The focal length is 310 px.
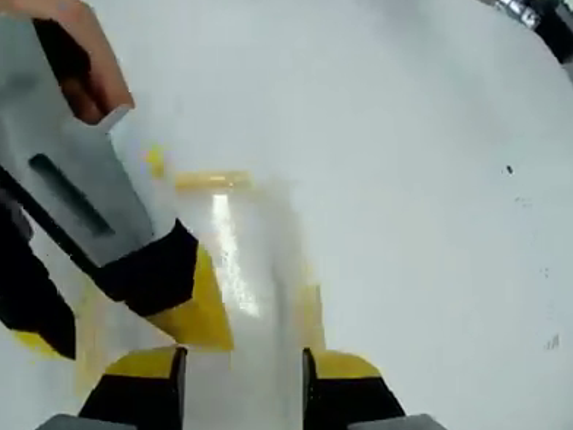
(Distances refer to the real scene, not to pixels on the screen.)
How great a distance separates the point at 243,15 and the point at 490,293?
401mm

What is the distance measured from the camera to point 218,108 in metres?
0.26

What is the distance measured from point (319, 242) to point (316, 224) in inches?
0.54

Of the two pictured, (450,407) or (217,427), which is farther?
(450,407)

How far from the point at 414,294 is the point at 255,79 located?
0.24 meters

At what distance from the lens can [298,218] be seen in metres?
0.23

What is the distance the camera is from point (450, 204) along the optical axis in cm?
25.9

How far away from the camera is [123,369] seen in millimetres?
78

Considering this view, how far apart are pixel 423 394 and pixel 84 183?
24.8cm

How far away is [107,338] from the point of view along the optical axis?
175 millimetres

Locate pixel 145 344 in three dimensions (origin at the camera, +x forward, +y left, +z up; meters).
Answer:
(0.179, 0.091, -0.088)

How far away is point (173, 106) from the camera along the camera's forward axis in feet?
0.83

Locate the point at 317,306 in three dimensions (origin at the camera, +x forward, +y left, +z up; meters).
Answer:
(0.208, -0.023, -0.062)

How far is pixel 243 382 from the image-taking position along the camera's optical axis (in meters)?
0.18

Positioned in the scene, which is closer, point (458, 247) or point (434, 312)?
point (434, 312)

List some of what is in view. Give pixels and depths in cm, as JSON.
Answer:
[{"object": "yellow latch", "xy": [211, 180], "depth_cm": 23.2}]

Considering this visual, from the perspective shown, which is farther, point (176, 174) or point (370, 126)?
point (370, 126)

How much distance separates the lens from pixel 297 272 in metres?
0.21
